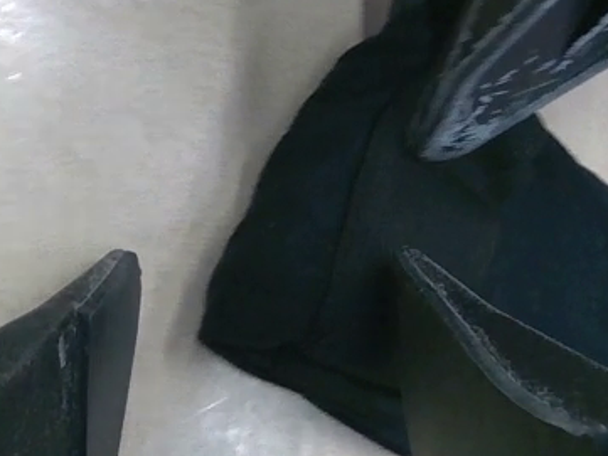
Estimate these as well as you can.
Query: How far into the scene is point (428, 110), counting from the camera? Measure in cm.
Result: 15
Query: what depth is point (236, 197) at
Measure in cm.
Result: 17
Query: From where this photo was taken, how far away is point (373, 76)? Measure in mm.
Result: 166
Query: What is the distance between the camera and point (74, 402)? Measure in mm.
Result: 99
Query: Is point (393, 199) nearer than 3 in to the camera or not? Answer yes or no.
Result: no
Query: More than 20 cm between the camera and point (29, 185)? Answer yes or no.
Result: no
